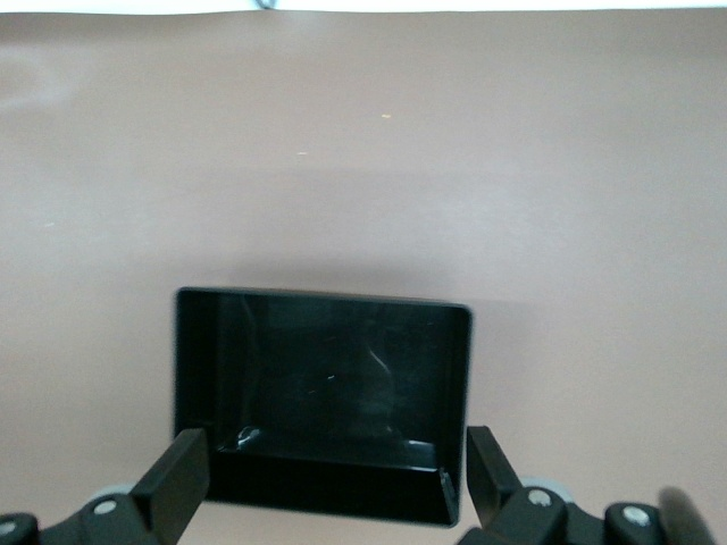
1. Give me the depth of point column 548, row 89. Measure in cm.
52.1 cm
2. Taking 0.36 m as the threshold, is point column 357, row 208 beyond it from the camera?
yes
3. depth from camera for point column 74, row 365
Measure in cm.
61.2 cm
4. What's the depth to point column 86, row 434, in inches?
24.3 in
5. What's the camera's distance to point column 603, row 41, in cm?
51.0 cm
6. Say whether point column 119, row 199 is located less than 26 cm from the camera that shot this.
no
